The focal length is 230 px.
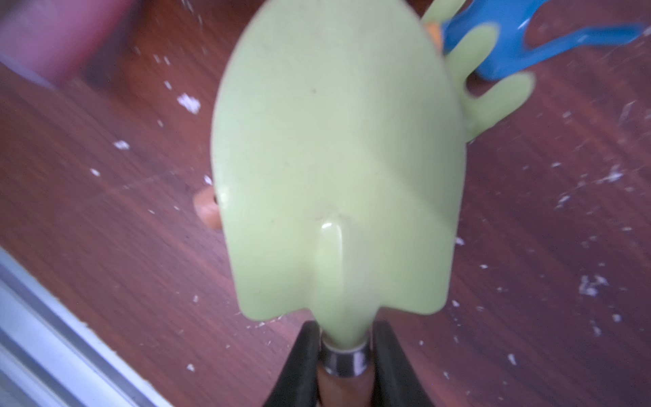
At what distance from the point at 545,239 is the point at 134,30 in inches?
11.78

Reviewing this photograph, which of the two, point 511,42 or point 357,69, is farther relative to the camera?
point 511,42

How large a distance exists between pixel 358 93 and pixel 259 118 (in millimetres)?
28

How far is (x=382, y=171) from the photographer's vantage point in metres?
0.07

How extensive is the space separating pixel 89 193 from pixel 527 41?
0.30 m

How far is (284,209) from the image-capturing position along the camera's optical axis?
0.07 metres

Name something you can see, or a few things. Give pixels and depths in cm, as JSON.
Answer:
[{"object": "lime-green metal trowel", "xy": [334, 158], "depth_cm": 6.6}]

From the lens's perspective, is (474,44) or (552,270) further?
(552,270)

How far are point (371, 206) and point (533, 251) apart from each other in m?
0.15

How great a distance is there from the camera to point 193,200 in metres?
0.15

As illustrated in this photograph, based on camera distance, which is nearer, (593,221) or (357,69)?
(357,69)

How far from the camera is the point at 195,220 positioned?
0.481 feet

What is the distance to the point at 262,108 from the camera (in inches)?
2.45

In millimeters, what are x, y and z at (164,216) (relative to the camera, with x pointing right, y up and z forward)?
(-111, -7, 146)

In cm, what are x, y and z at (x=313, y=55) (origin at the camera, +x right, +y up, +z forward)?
(-0.6, 3.7, 6.1)

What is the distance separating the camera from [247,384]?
14.4cm

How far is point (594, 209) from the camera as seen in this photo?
15.3 cm

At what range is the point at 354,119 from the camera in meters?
0.06
